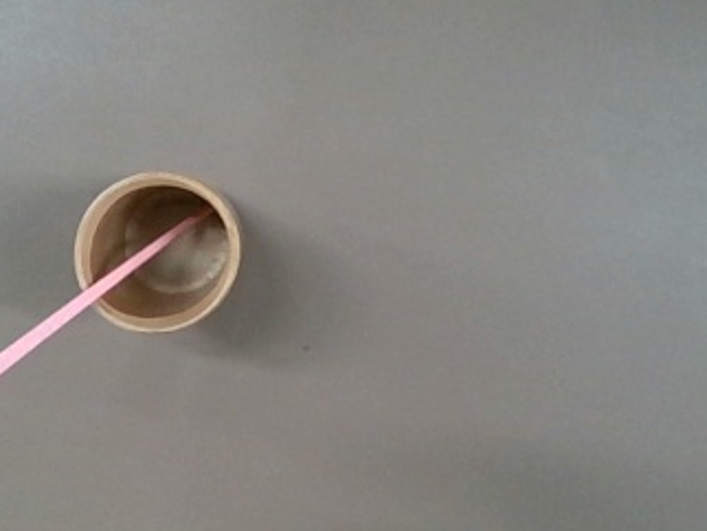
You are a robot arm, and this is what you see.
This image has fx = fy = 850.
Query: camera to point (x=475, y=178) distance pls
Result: roughly 22.0 inches
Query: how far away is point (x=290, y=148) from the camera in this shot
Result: roughly 21.4 inches
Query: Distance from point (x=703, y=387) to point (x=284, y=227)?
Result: roughly 11.7 inches
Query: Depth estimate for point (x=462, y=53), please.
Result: roughly 21.7 inches
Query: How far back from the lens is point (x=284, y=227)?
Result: roughly 21.6 inches
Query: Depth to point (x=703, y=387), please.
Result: roughly 23.1 inches
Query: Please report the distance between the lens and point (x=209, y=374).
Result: roughly 21.7 inches
